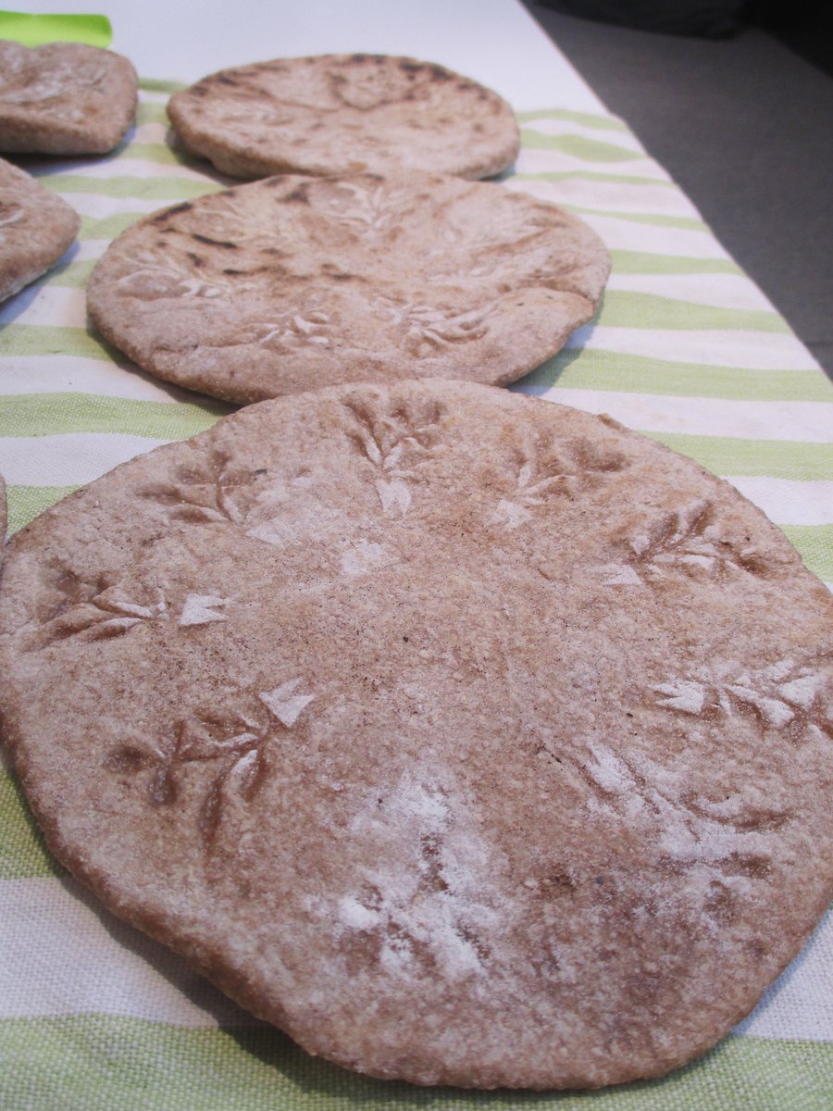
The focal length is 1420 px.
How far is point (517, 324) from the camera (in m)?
0.51
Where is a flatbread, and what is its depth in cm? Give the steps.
Pixel: (345, 282)
Edges: (88, 295), (607, 268)
Size in pixels = √((607 − 88)² + (295 − 268)²) = 520 px
Actual size ≈ 19.5 cm
Depth = focal length × actual size ÷ size in pixels = 1420 × 19.5 ÷ 520 = 53.2 cm
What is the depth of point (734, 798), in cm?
35.9
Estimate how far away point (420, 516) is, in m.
0.42
